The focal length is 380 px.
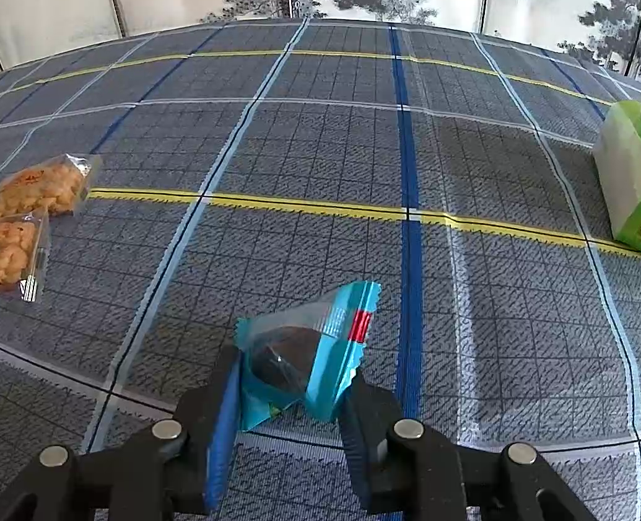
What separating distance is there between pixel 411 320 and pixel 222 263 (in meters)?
0.082

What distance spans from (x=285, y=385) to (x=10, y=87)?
23.12 inches

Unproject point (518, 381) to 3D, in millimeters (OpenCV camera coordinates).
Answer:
(74, 44, 123)

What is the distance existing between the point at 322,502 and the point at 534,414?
0.262 ft

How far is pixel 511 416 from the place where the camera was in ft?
0.374

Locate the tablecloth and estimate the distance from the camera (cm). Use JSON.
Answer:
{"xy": [355, 138], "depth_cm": 22.1}

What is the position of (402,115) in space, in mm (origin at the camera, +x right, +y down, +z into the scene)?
(57, -97, 241)

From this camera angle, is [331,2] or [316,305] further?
[331,2]

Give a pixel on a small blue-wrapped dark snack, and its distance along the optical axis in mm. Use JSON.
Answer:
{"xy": [324, 330], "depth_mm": 105}

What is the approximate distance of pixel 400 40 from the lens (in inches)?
13.91

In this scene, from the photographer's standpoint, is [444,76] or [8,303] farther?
[444,76]

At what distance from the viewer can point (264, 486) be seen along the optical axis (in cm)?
10.2

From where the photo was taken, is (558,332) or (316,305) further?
(558,332)

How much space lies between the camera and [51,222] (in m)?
0.179

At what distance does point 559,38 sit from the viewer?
75.2 cm

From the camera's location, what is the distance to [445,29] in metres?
0.397

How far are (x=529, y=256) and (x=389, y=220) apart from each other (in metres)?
0.071

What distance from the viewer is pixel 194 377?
126mm

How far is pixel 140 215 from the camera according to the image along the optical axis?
0.180 meters
